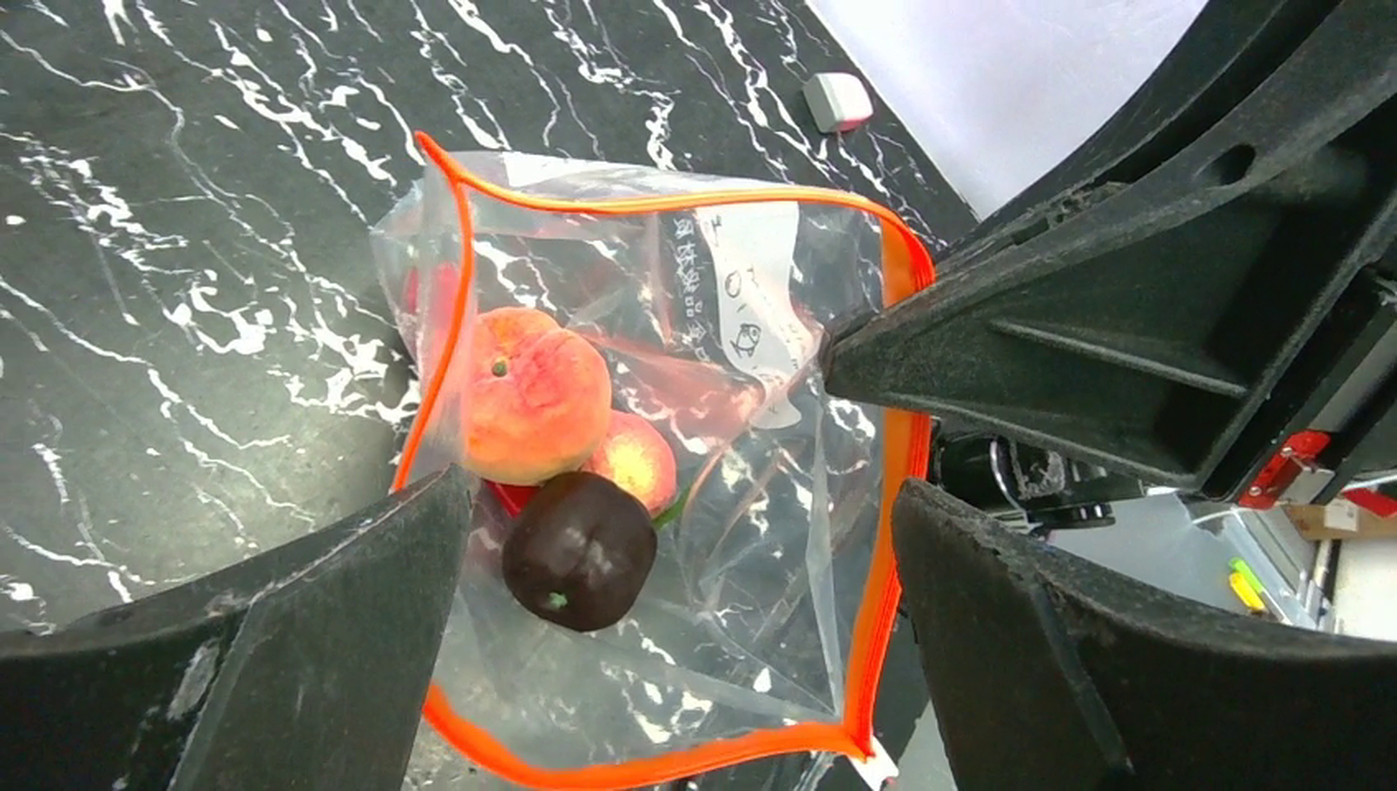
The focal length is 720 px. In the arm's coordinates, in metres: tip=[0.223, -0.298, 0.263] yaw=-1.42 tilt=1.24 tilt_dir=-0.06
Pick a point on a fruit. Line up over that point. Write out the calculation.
Fruit: pixel (541, 449)
Where the gripper would land: (432, 570)
Error right in the image ≈ 0.016 m
Error up in the image ≈ 0.041 m
Image right, in the arm's axes = (cos(yaw), sin(yaw)) = (cos(-1.42), sin(-1.42)) = (0.150, -0.989)
Image up, in the arm's axes = (-sin(yaw), cos(yaw)) = (0.989, 0.150)
Move = error right * image right + error up * image up = 0.016 * (0.150, -0.989) + 0.041 * (0.989, 0.150) = (0.043, -0.010) m
New position = tip + move = (0.223, -0.298) + (0.043, -0.010) = (0.266, -0.308) m
Length of the move = sqrt(0.043^2 + (-0.010)^2) = 0.044 m
Lined up to begin with (within 0.02 m)? 0.044 >= 0.02, so no
